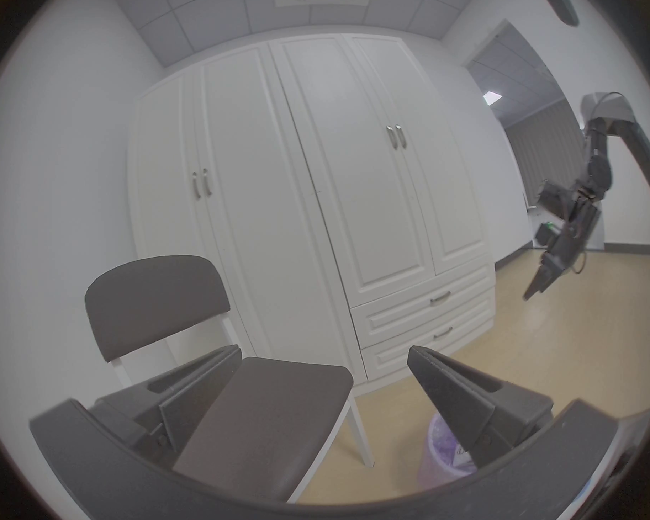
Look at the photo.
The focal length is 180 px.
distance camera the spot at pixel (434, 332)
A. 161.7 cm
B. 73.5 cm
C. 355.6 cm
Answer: B
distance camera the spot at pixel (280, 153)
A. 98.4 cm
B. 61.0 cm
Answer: B
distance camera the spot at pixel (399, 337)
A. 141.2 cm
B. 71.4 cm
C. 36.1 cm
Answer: B
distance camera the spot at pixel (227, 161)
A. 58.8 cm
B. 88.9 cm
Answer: A
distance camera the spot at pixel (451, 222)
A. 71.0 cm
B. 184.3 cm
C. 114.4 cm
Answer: A
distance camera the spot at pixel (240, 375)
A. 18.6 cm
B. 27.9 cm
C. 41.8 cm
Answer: C
